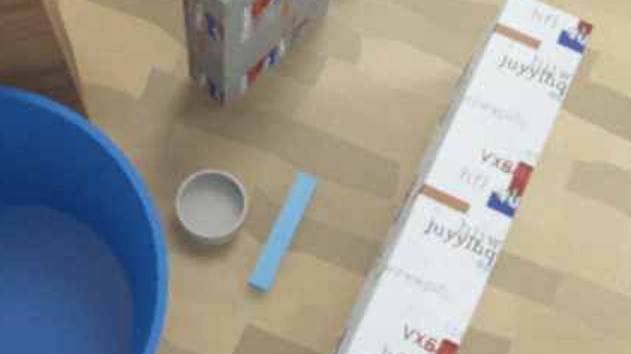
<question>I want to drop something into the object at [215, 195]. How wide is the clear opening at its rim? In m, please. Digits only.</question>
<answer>0.039</answer>
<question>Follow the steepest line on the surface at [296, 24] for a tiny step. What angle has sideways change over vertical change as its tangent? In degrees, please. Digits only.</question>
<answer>0</answer>
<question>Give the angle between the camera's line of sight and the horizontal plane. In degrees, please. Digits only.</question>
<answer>70</answer>
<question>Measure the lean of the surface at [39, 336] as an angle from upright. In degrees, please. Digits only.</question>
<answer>90</answer>
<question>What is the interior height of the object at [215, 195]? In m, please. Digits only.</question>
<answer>0.014</answer>
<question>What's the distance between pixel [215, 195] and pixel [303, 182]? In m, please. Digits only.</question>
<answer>0.055</answer>
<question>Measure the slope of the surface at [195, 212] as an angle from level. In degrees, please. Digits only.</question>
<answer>0</answer>
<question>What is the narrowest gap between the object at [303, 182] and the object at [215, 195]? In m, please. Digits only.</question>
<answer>0.018</answer>
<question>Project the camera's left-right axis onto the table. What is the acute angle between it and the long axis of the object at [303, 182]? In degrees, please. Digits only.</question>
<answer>67</answer>
